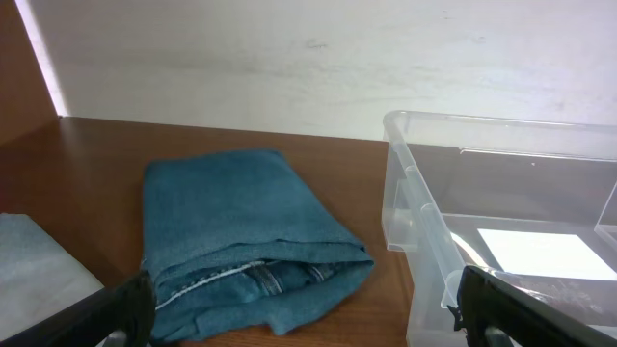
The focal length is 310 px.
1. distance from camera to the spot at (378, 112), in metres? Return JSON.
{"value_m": 0.604}
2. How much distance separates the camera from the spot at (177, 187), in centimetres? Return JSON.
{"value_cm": 34.7}
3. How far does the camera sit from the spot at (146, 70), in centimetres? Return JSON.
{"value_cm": 60.0}
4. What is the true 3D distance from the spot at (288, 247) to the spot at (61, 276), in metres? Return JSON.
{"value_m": 0.193}
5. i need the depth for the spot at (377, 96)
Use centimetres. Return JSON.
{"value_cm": 59.0}
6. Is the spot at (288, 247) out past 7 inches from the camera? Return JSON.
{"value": true}
